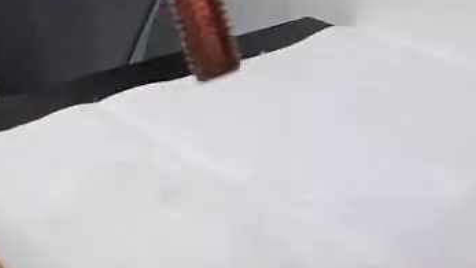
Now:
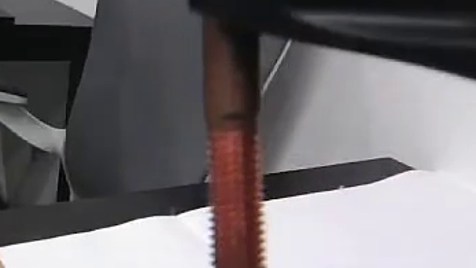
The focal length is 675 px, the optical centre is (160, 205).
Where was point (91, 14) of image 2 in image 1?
out of view
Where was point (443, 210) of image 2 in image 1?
[363, 62]
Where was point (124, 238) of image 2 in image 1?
[46, 131]
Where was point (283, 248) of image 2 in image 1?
[208, 119]
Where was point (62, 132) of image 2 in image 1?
out of view
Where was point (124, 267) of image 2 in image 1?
[49, 159]
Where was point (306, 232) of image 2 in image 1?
[230, 101]
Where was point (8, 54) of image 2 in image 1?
out of view
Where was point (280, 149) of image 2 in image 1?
hidden
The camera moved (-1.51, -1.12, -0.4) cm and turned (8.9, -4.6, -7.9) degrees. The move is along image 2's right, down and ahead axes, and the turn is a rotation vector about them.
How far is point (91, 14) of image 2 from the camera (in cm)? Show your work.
In image 1: out of view, so can't triangulate
Depth by eye ≈ 148.5 cm
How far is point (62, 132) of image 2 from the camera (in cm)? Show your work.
In image 1: out of view, so can't triangulate
Depth by eye ≈ 127.9 cm
